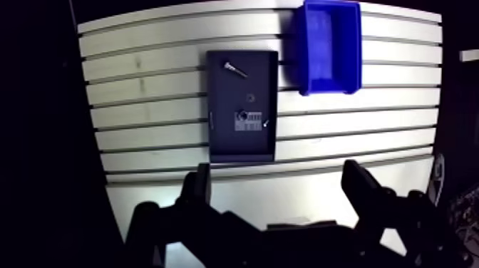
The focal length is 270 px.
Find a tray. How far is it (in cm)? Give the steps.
Position in the image: (258, 85)
Edge pixels: (240, 50), (240, 162)
Apparent span = 162 - 50 = 112 px
Real span ≈ 20.9 cm
Distance = focal length · real span / apparent span = 270 · 20.9 / 112 = 50.4 cm
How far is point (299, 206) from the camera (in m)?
0.58
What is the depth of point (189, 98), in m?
0.51
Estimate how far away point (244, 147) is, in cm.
53.7
